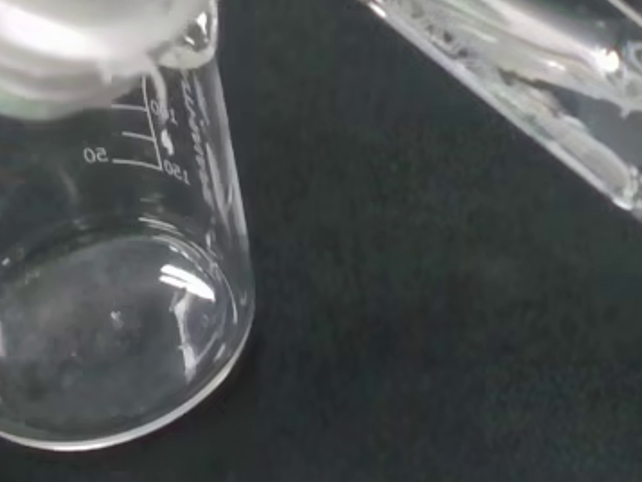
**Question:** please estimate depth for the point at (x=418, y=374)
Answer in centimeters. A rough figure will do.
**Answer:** 22 centimeters

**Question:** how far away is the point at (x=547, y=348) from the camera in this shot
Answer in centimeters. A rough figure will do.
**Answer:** 22 centimeters

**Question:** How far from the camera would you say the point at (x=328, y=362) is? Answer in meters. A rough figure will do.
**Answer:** 0.22 meters

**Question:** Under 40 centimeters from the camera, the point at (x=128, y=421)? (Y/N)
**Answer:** Y

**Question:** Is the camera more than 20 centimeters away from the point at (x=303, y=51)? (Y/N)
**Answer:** Y

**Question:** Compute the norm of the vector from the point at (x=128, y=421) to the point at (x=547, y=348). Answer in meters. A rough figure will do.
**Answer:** 0.08 meters

